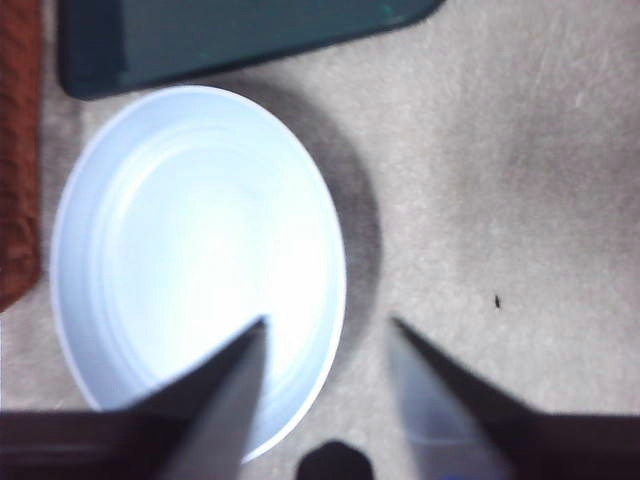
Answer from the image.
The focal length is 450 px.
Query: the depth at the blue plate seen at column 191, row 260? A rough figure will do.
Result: Approximately 267mm.
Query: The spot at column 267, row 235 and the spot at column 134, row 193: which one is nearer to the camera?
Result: The spot at column 267, row 235.
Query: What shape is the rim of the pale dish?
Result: Round, appearing oval
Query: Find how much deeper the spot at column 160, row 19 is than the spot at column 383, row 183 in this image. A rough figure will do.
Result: Approximately 58mm.
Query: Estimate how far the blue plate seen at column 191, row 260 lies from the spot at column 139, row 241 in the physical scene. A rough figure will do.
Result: Approximately 43mm.
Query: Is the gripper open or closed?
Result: It is open.
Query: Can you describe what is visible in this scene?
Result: A pale, empty dish sits on a grey-beige surface, with part of a dark, flat-looking object above it and a reddish-brown textured object along the left edge. Blurry gripper fingers reach in from the bottom of the view. A tiny dark speck lies on the surface to the right.
